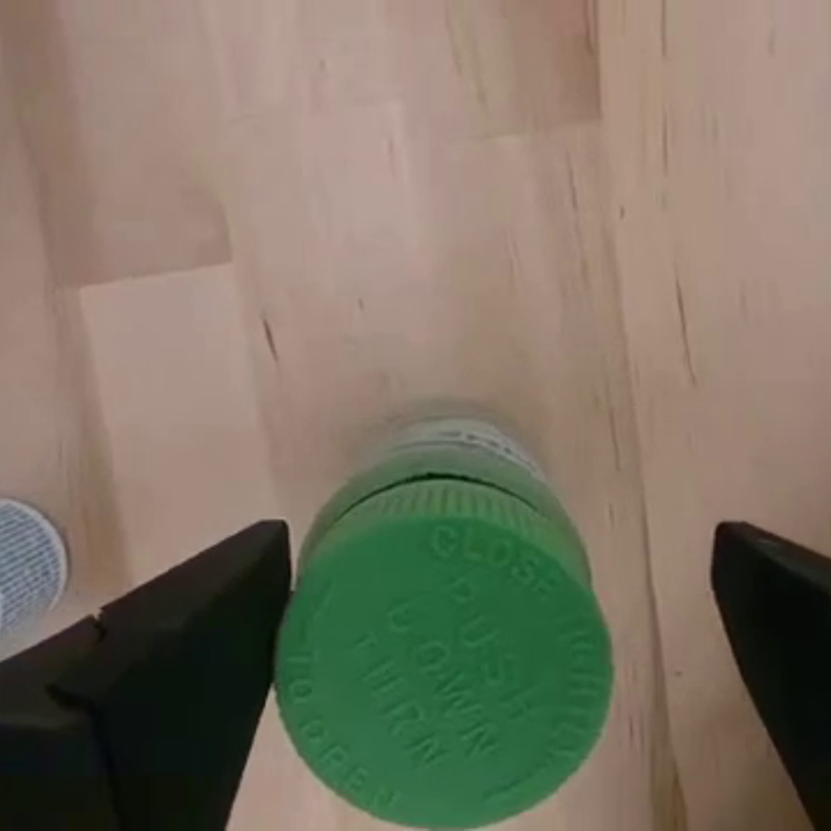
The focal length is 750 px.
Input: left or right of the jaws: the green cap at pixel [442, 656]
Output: left
